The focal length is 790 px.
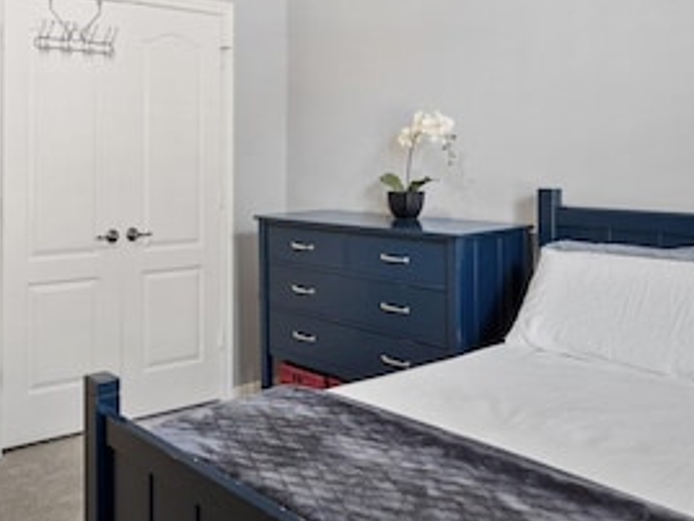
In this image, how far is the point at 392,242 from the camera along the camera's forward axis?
334 cm

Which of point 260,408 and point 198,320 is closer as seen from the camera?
point 260,408

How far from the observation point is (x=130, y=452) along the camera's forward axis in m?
1.72

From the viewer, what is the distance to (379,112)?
398cm

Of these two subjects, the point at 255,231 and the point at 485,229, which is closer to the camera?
the point at 485,229

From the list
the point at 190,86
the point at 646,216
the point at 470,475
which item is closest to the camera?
the point at 470,475

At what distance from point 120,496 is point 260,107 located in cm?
281

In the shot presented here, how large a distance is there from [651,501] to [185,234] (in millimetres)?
2666

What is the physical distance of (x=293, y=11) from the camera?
14.0 ft

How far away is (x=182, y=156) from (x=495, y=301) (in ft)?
5.29

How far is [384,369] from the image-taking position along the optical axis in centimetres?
343

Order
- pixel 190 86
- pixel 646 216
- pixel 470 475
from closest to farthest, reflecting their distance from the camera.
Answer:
pixel 470 475, pixel 646 216, pixel 190 86

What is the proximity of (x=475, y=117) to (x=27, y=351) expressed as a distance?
7.33 ft

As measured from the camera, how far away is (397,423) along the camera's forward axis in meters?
1.99

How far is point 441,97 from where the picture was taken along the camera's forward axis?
374 centimetres

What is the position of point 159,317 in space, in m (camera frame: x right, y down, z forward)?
(-0.94, 0.28, 3.90)

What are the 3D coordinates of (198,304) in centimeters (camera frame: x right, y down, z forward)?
(-77, 23, 408)

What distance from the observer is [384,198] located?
159 inches

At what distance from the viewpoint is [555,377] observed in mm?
2564

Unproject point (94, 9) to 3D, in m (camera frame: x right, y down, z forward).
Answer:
(-1.15, -1.16, 3.40)

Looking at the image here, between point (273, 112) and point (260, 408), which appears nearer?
point (260, 408)

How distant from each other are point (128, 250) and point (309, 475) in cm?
233

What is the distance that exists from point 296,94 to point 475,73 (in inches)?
43.3
